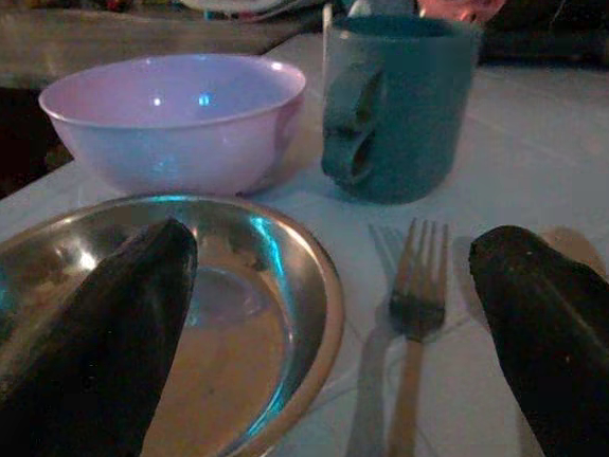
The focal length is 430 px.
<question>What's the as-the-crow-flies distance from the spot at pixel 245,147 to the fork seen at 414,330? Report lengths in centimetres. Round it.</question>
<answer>11 cm.</answer>
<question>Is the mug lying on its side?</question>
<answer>No, it's upright.</answer>
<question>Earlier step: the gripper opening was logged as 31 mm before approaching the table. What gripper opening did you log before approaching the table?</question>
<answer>31 mm</answer>
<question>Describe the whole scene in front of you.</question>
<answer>Several pieces of tableware sit on a pale surface in dim light: a shiny metal dish, a light purple bowl, a dark teal mug and a fork. My two dark gripper fingers reach in from the lower left and lower right. Some blurry clutter is visible in the background.</answer>
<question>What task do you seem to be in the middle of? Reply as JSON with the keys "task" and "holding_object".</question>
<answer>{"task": "handling or arranging tableware on a table", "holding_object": false}</answer>
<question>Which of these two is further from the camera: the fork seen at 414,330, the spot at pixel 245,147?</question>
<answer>The spot at pixel 245,147.</answer>
